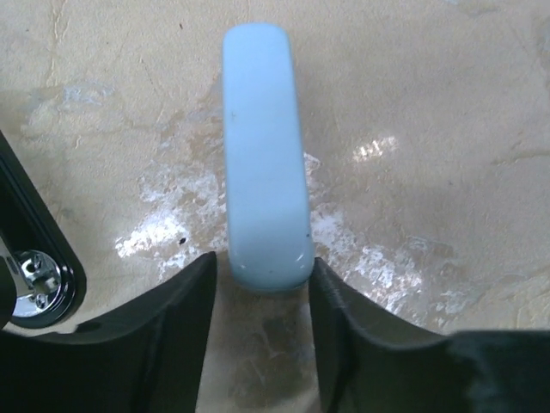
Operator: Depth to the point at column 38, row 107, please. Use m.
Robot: 0.159
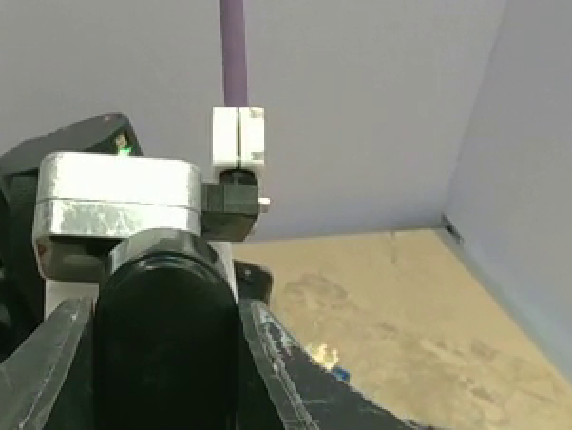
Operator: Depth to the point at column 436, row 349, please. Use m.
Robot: 0.785
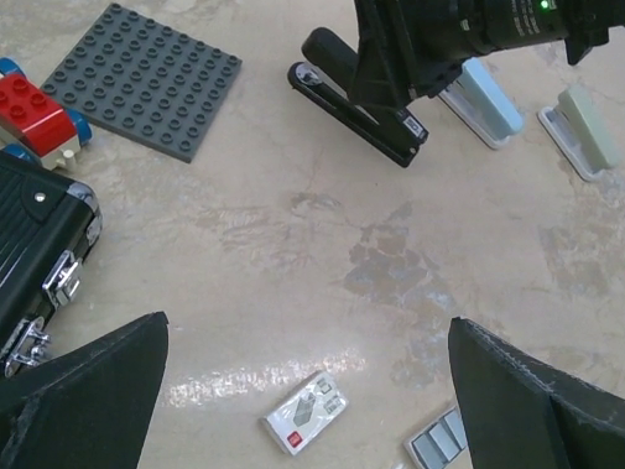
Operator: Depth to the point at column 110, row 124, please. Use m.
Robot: 0.393
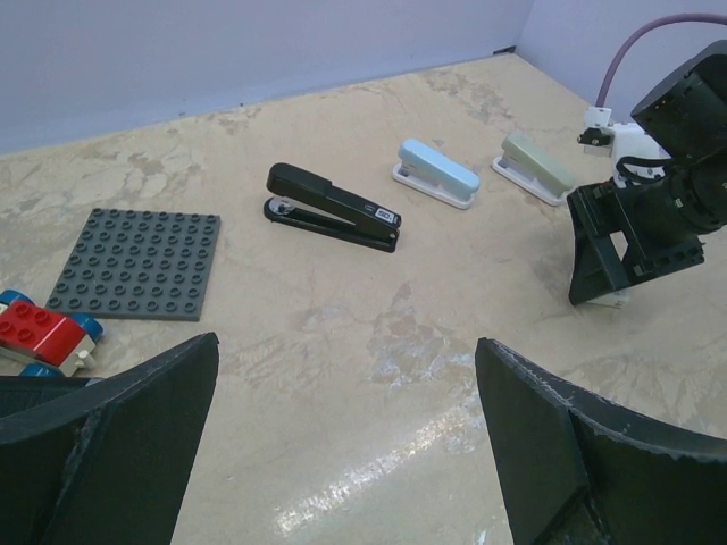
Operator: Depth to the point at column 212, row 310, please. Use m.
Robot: 0.405
